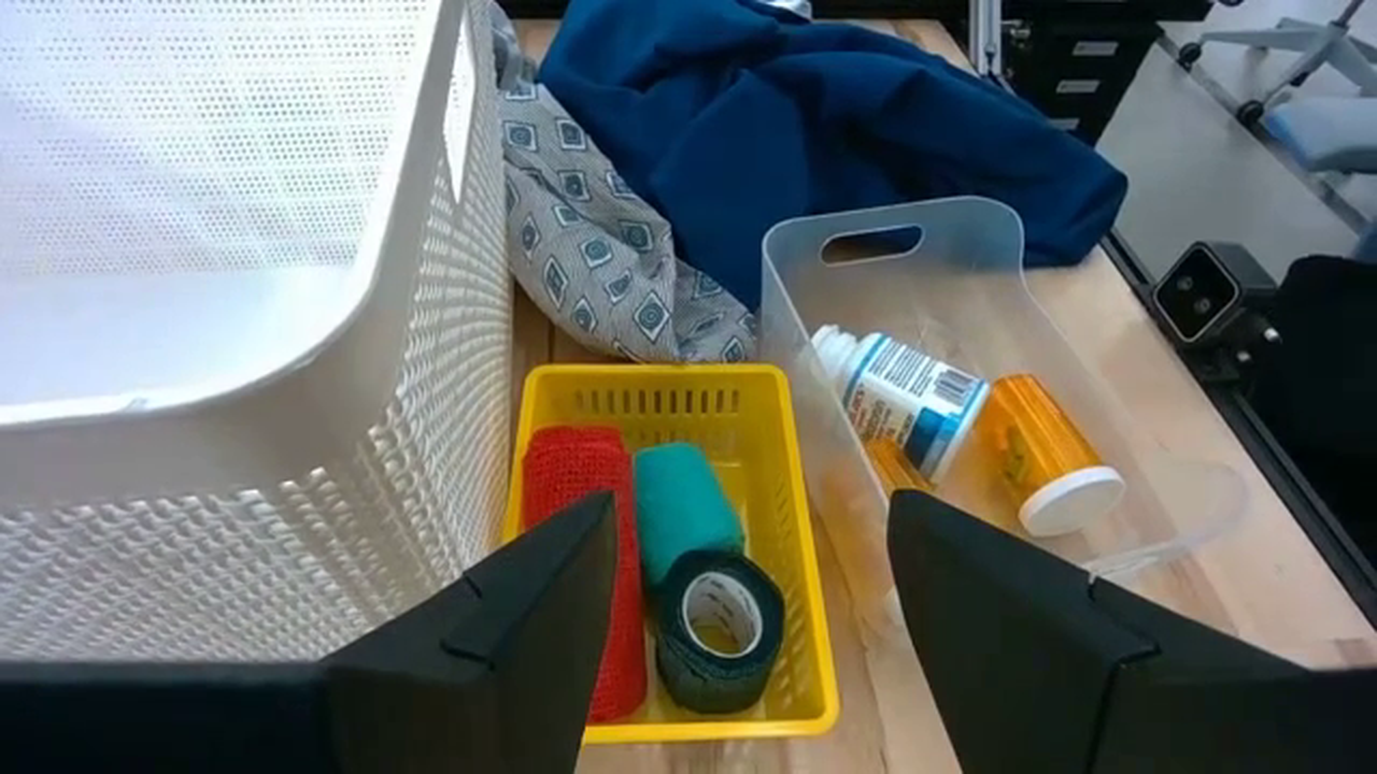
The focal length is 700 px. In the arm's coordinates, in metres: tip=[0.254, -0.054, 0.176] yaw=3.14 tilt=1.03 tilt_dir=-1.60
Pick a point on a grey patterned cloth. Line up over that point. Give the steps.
Grey patterned cloth: pixel (592, 237)
Going straight down, the gripper lands at: (705, 741)
Offset right in the picture ~ -0.052 m
Offset up in the picture ~ 0.212 m
Picture right, in the arm's axes = (cos(yaw), sin(yaw)) = (cos(3.14), sin(3.14)) = (-1.000, 0.002)
Picture up, in the arm's axes = (-sin(yaw), cos(yaw)) = (-0.002, -1.000)
Move = offset right * picture right + offset up * picture up = -0.052 * (-1.000, 0.002) + 0.212 * (-0.002, -1.000) = (0.052, -0.212) m
New position = tip + move = (0.254, -0.054) + (0.052, -0.212) = (0.306, -0.266) m
Distance to move = sqrt(0.052**2 + (-0.212)**2) = 0.218 m
Already lined up (within 0.02 m)? 0.218 >= 0.02, so no
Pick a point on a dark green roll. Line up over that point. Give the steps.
Dark green roll: pixel (717, 622)
Going straight down, the gripper lands at: (705, 741)
Offset right in the picture ~ 0.006 m
Offset up in the picture ~ 0.043 m
Picture right, in the arm's axes = (cos(yaw), sin(yaw)) = (cos(3.14), sin(3.14)) = (-1.000, 0.002)
Picture up, in the arm's axes = (-sin(yaw), cos(yaw)) = (-0.002, -1.000)
Move = offset right * picture right + offset up * picture up = 0.006 * (-1.000, 0.002) + 0.043 * (-0.002, -1.000) = (-0.006, -0.043) m
New position = tip + move = (0.254, -0.054) + (-0.006, -0.043) = (0.248, -0.097) m
Distance to move = sqrt((-0.006)**2 + (-0.043)**2) = 0.043 m
Already lined up (within 0.02 m)? 0.043 >= 0.02, so no
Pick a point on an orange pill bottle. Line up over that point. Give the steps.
Orange pill bottle: pixel (1044, 448)
Going straight down, the gripper lands at: (705, 741)
Offset right in the picture ~ 0.161 m
Offset up in the picture ~ 0.130 m
Picture right, in the arm's axes = (cos(yaw), sin(yaw)) = (cos(3.14), sin(3.14)) = (-1.000, 0.002)
Picture up, in the arm's axes = (-sin(yaw), cos(yaw)) = (-0.002, -1.000)
Move = offset right * picture right + offset up * picture up = 0.161 * (-1.000, 0.002) + 0.130 * (-0.002, -1.000) = (-0.161, -0.130) m
New position = tip + move = (0.254, -0.054) + (-0.161, -0.130) = (0.093, -0.184) m
Distance to move = sqrt((-0.161)**2 + (-0.130)**2) = 0.207 m
Already lined up (within 0.02 m)? 0.207 >= 0.02, so no
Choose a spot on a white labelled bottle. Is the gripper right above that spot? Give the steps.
White labelled bottle: pixel (904, 403)
Going straight down, the gripper lands at: (705, 741)
Offset right in the picture ~ 0.094 m
Offset up in the picture ~ 0.145 m
Picture right, in the arm's axes = (cos(yaw), sin(yaw)) = (cos(3.14), sin(3.14)) = (-1.000, 0.002)
Picture up, in the arm's axes = (-sin(yaw), cos(yaw)) = (-0.002, -1.000)
Move = offset right * picture right + offset up * picture up = 0.094 * (-1.000, 0.002) + 0.145 * (-0.002, -1.000) = (-0.094, -0.145) m
New position = tip + move = (0.254, -0.054) + (-0.094, -0.145) = (0.160, -0.199) m
Distance to move = sqrt((-0.094)**2 + (-0.145)**2) = 0.173 m
Lined up (within 0.02 m)? 0.173 >= 0.02, so no
